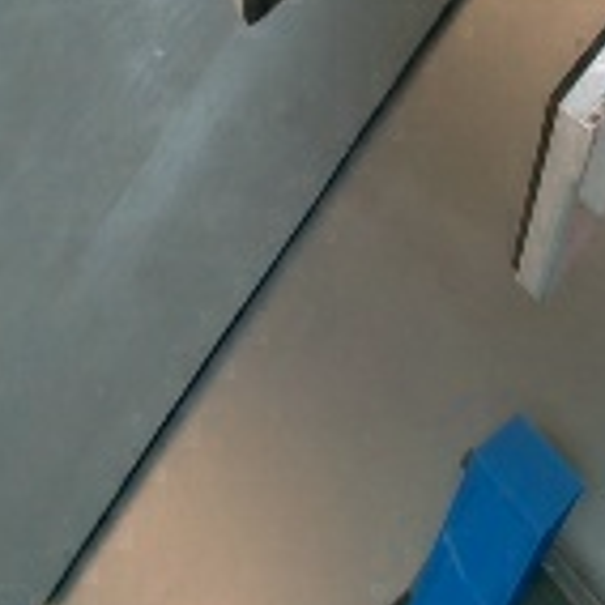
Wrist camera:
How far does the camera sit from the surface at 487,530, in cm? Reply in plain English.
Somewhere near 22.8 centimetres.
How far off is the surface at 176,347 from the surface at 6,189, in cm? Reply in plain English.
That's roughly 10.8 centimetres.
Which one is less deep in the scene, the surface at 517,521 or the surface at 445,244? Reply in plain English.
The surface at 517,521 sits closer.
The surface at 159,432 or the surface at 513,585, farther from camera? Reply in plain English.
The surface at 159,432.
